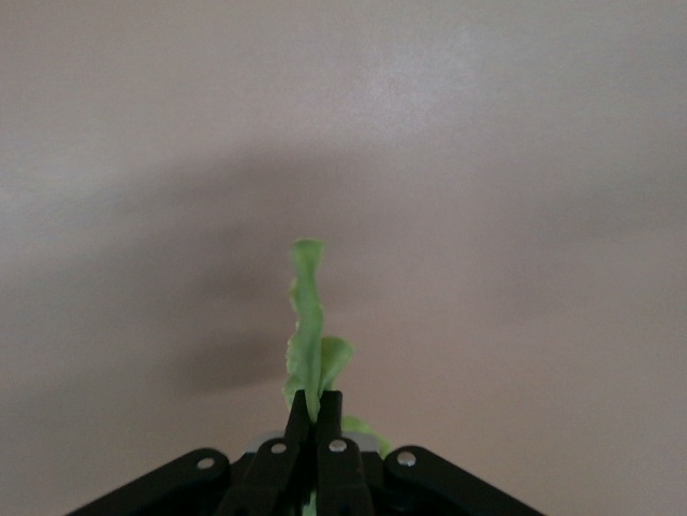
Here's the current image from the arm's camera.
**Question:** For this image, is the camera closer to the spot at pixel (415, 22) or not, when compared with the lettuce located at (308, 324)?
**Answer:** no

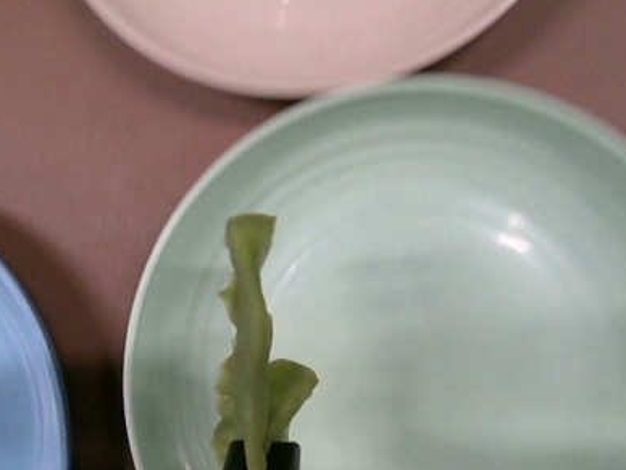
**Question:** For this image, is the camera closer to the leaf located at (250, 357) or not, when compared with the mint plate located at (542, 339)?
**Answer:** yes

